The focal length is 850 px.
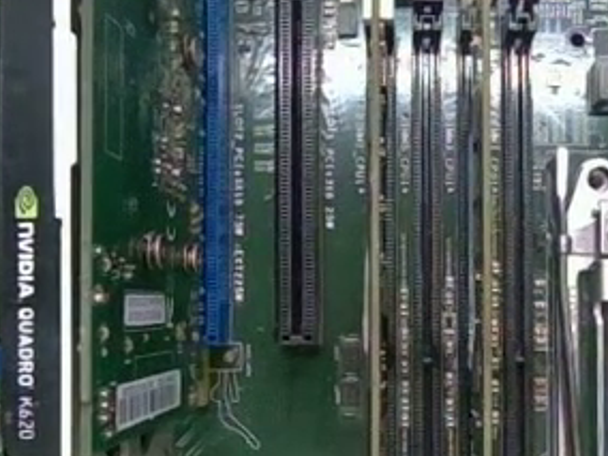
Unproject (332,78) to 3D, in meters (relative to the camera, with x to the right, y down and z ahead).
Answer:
(0.007, -0.034, 0.197)

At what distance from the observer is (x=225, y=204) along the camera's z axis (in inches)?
7.79

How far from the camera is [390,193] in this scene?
7.52 inches

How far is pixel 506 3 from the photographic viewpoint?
190 mm

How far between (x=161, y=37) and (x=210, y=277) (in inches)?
2.04

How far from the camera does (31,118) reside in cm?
13.1

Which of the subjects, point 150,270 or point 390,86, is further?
point 390,86

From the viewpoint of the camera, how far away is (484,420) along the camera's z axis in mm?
183

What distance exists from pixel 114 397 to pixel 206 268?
56 millimetres

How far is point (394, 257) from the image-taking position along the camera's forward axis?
189 millimetres

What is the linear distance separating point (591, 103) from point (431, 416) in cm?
7.9

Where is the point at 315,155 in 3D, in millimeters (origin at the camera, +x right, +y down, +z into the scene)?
(3, -16, 194)

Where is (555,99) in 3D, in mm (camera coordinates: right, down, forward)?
(57, -29, 190)

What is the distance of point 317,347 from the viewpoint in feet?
0.628

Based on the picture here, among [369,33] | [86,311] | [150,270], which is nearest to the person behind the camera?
[86,311]

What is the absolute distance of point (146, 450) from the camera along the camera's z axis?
0.514 feet

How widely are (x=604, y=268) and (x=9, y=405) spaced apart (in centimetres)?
12.0

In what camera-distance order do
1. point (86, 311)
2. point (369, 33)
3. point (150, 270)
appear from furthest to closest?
1. point (369, 33)
2. point (150, 270)
3. point (86, 311)

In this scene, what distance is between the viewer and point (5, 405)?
0.128 meters

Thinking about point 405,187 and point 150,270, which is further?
point 405,187

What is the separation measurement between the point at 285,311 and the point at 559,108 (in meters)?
0.077

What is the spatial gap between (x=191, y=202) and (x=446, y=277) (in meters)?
0.057
